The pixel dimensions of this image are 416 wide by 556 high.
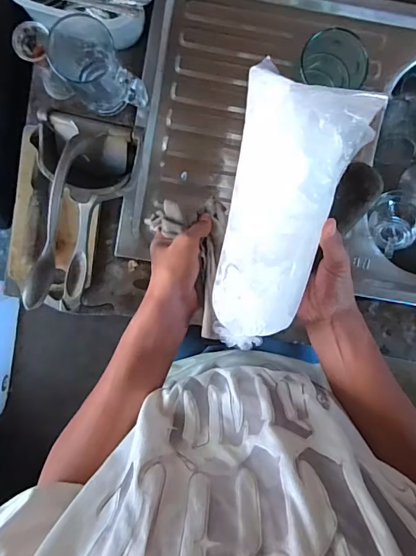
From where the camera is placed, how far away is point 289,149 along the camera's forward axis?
0.344 m

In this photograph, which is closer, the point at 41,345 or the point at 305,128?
the point at 305,128

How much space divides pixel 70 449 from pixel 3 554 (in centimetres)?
12.5

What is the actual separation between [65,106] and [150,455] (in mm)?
470

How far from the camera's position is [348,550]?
0.237 metres

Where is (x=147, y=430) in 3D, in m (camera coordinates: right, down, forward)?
(-0.053, 0.134, 0.360)

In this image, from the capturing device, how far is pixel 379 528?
9.85 inches

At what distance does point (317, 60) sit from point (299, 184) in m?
0.246

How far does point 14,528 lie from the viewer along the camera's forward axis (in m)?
0.315

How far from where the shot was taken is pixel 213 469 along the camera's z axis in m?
0.321

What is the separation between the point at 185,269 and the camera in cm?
42.5

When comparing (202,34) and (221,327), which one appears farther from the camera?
(202,34)

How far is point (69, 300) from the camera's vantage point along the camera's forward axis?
0.528m

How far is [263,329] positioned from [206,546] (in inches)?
7.69

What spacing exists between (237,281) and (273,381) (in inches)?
4.29

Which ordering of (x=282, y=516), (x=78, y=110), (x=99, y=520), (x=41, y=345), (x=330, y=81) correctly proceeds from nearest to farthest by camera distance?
(x=282, y=516), (x=99, y=520), (x=330, y=81), (x=78, y=110), (x=41, y=345)

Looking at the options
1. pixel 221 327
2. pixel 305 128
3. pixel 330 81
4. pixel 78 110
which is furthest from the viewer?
pixel 78 110

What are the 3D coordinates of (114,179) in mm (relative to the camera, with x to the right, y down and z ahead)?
(-113, -120, 498)

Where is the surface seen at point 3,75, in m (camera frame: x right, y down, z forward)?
(-0.277, -0.274, 0.555)

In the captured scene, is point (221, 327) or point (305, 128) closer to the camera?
point (305, 128)

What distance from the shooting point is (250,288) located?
0.381 metres

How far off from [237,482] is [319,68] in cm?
47.1

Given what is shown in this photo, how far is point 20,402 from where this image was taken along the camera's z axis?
1421 mm
